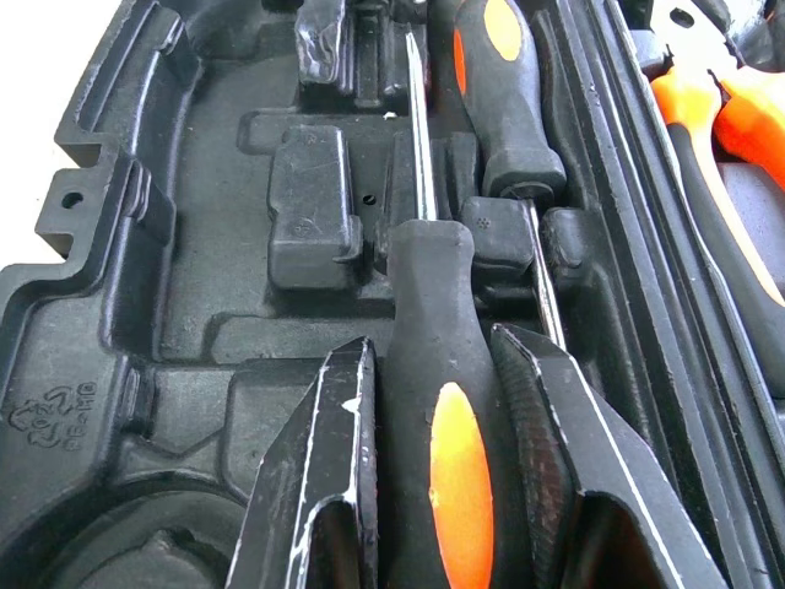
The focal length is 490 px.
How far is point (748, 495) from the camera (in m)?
0.090
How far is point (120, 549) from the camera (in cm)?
9.3
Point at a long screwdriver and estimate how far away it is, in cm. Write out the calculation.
Location: (494, 54)
Edges: (484, 181), (561, 163)
Span in the image = sqrt((561 - 484)^2 + (181 - 163)^2) = 79 px
Real span: about 2.1 cm
Depth = focal length * real span / span in the image = 490 * 2.1 / 79 = 13.0 cm
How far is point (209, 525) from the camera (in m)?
0.095
